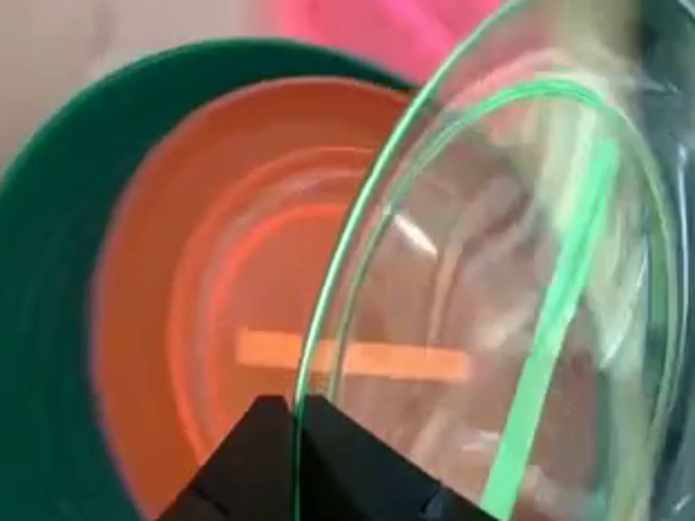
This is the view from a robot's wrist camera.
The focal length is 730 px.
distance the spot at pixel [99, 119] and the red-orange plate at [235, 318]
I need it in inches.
3.1in
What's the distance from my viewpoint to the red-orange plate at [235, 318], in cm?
24.0cm
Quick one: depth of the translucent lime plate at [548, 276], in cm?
15.0cm
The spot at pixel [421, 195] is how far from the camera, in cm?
14.0cm
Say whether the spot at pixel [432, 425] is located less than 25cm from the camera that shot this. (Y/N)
Y
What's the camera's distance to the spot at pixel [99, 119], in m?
0.226m
